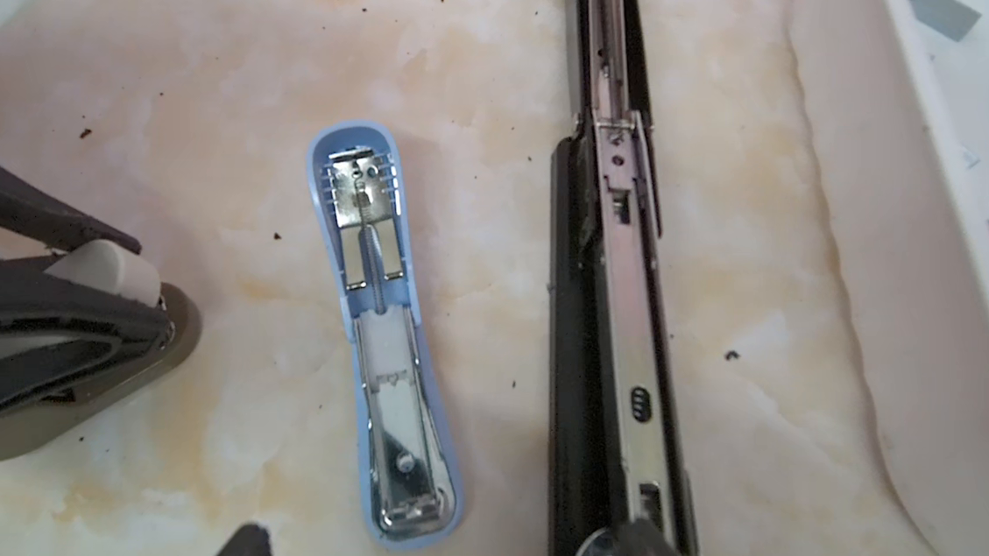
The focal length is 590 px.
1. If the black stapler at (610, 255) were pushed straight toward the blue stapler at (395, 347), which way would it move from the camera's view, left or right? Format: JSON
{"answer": "left"}
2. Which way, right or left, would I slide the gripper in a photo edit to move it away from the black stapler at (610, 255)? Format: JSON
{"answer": "left"}
